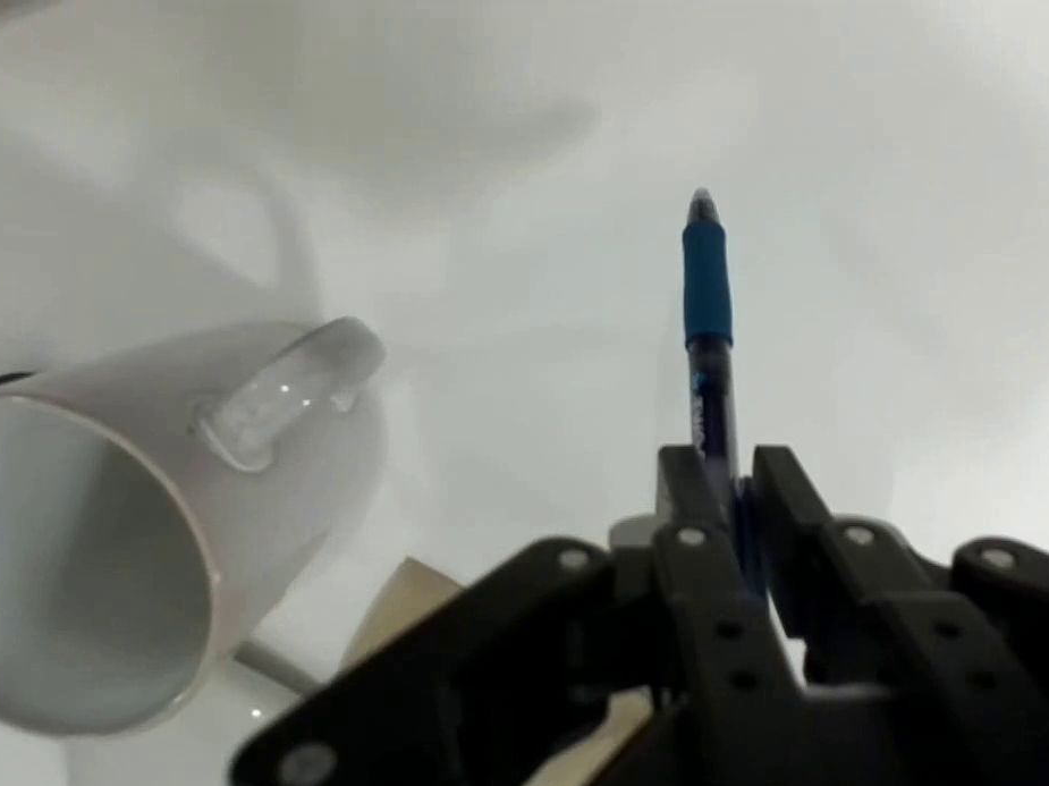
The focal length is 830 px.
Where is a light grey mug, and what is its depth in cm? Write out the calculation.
Position in the image: (227, 489)
Edges: (99, 359), (189, 700)
Size in the image = √((189 - 99)² + (700 - 359)²) = 353 px
Real size ≈ 8.7 cm
Distance = focal length · real size / size in the image = 830 · 8.7 / 353 = 20.5 cm
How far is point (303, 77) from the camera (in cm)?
27.4
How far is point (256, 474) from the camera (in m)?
0.208
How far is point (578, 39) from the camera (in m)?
0.266
